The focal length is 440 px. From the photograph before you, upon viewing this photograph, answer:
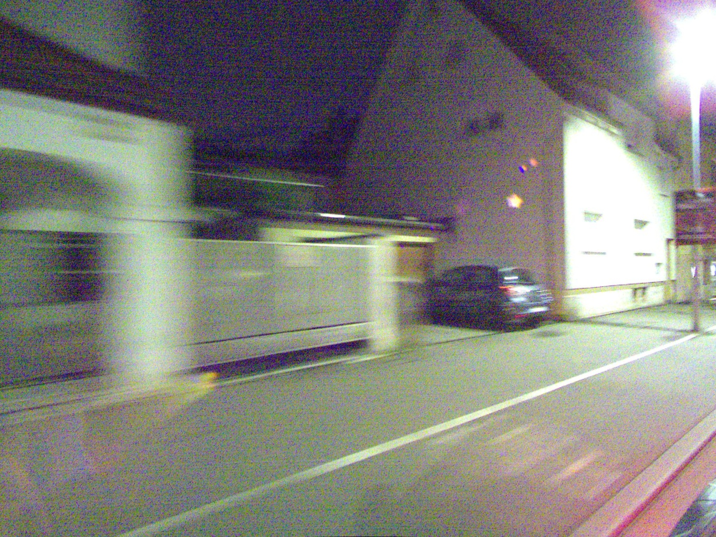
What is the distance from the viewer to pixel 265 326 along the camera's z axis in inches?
234

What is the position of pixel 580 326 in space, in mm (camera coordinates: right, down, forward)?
(5214, 1315, 10304)

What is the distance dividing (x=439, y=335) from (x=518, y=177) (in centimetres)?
591

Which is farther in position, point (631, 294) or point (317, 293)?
point (631, 294)

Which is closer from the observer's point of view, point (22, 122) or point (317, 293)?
point (22, 122)

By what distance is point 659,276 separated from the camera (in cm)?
1566

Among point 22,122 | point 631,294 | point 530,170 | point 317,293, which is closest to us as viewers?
point 22,122

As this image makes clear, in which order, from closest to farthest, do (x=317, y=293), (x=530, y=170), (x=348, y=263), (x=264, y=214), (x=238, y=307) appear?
1. (x=238, y=307)
2. (x=317, y=293)
3. (x=348, y=263)
4. (x=264, y=214)
5. (x=530, y=170)

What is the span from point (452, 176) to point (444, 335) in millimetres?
6892

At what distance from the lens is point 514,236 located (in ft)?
41.8

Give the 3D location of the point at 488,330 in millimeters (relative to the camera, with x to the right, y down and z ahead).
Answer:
(2940, 1324, 9913)

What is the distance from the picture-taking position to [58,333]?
180 inches

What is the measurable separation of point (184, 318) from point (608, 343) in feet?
24.1

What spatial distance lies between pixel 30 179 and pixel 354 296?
4576 mm

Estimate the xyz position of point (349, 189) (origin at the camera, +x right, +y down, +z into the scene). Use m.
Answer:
(-0.34, -3.17, 18.62)

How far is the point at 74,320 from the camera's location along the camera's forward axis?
183 inches

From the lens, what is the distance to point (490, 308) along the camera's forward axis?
10333 mm

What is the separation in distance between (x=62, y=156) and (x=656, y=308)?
15720 mm

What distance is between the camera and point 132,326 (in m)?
4.81

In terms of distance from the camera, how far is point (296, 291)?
633cm

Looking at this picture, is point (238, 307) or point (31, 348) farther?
point (238, 307)

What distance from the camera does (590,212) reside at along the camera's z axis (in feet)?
41.7

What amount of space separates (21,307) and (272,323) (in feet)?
8.88
